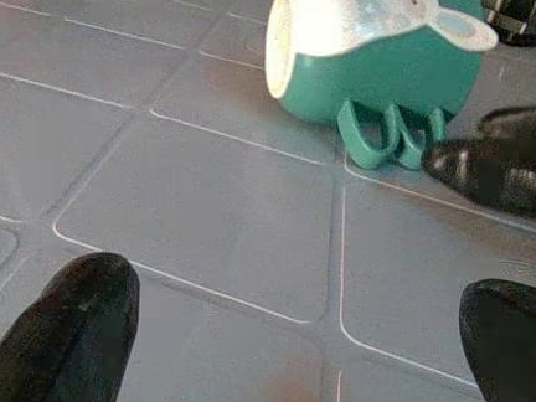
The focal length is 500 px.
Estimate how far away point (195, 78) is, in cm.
30.6
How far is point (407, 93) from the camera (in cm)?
24.7
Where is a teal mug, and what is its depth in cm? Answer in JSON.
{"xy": [369, 44], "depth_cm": 23.3}
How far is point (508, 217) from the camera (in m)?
0.23
